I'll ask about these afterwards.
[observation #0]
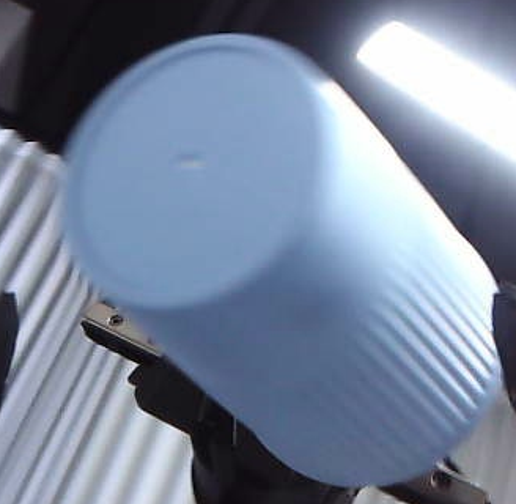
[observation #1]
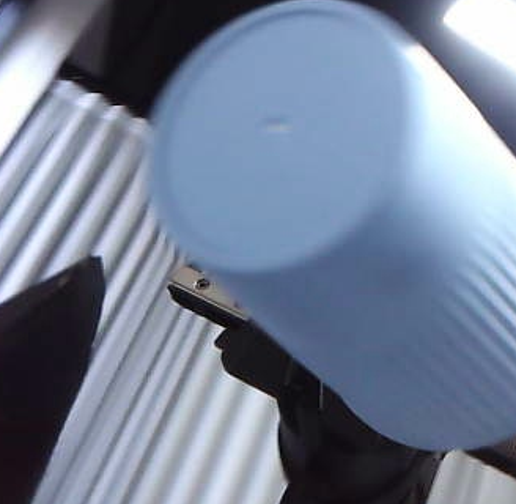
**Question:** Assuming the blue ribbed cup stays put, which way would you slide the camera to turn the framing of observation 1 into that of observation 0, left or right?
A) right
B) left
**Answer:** A)

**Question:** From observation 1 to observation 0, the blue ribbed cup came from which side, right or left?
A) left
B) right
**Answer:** B)

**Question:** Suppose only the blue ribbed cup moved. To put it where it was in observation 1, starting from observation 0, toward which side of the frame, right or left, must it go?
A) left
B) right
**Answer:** B)

